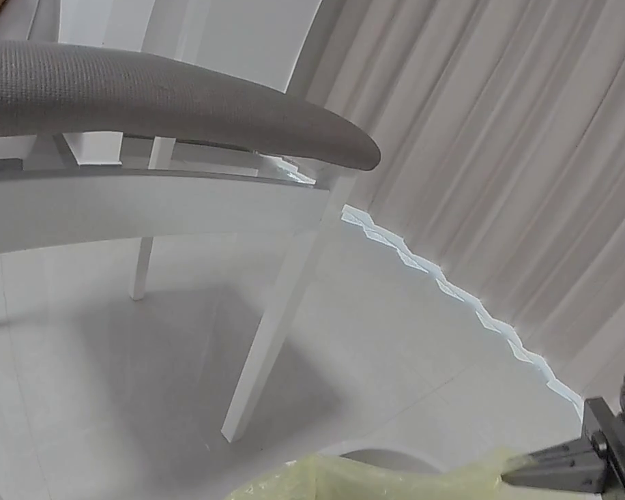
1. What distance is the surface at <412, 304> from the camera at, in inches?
46.7
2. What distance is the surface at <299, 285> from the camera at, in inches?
14.5
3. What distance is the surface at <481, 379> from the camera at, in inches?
36.8
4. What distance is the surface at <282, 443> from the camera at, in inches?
19.8
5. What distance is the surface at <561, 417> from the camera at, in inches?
37.7
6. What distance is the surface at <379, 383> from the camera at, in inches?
29.0
